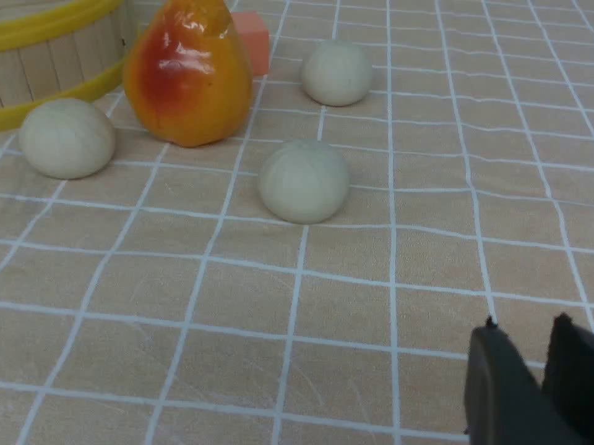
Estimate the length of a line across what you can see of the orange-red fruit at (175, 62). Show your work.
True size: about 7.7 cm
Edge pixels: (133, 46), (253, 93)
Apparent size = sqrt((253 - 133)^2 + (93 - 46)^2) = 129 px
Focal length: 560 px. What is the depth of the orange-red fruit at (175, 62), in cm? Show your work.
Depth = focal length * true size / apparent size = 560 * 7.7 / 129 = 33.4 cm
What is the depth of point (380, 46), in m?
0.49
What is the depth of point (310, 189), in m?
0.31
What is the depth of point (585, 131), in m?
0.41
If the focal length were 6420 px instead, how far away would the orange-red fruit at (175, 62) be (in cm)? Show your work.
Depth = focal length * true size / apparent size = 6420 * 7.7 / 129 = 383.2 cm
